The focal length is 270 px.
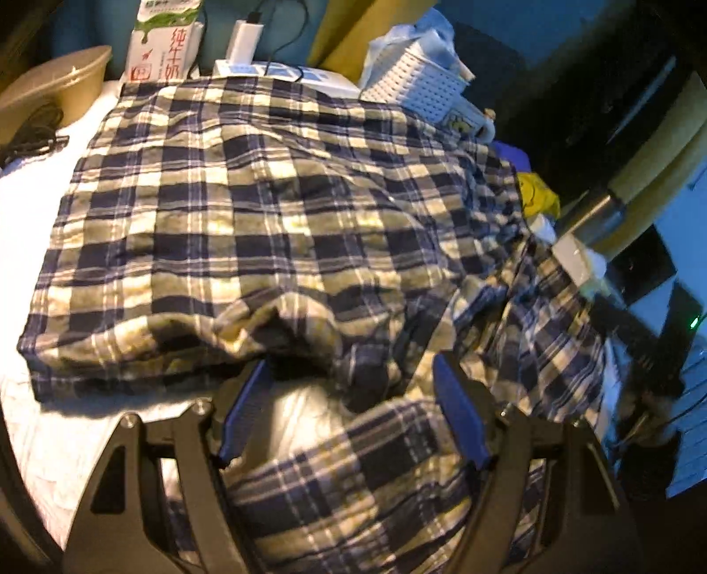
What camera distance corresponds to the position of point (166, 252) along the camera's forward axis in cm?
11.8

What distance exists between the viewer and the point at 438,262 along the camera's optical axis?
0.200 m

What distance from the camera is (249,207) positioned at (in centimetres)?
15.1

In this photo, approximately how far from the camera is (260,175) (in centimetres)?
15.9

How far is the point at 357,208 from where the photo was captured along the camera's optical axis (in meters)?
0.182

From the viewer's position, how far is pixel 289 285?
5.53 inches

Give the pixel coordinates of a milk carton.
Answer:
(164, 40)

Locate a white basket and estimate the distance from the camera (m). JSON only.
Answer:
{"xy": [420, 84], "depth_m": 0.243}

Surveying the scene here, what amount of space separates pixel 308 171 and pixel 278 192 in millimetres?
27

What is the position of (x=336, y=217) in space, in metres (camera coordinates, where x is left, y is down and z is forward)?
(0.011, -0.044, 0.173)

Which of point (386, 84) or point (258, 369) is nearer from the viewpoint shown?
point (258, 369)

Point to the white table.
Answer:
[26, 185]

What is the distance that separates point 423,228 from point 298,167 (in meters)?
0.107

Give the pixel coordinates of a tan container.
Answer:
(53,92)

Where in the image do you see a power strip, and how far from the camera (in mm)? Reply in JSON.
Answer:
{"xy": [287, 73], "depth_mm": 248}

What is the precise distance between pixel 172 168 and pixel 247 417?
16.4 centimetres

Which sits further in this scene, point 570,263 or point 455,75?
point 570,263

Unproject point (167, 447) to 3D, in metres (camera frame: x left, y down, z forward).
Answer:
(0.058, 0.050, 0.057)

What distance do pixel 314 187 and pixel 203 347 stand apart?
11.9 cm

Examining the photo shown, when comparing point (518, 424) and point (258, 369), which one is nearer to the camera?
point (518, 424)

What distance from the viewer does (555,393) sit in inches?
6.80

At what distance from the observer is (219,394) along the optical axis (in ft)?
0.263
